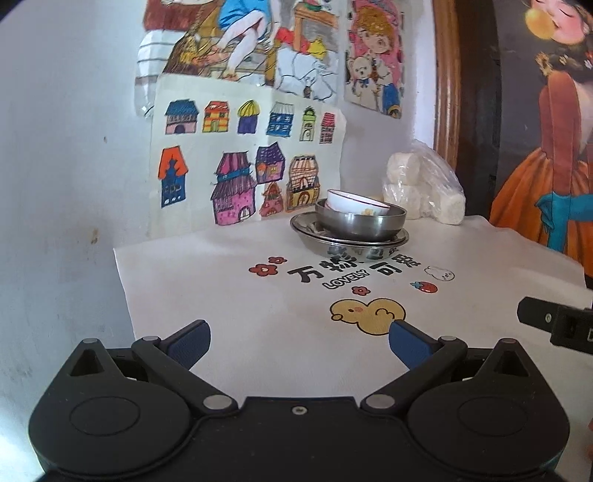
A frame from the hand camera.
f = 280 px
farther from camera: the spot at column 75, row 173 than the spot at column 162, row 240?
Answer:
no
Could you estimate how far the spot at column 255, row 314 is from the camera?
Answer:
23.2 cm
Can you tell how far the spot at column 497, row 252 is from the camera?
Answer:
41.7 cm
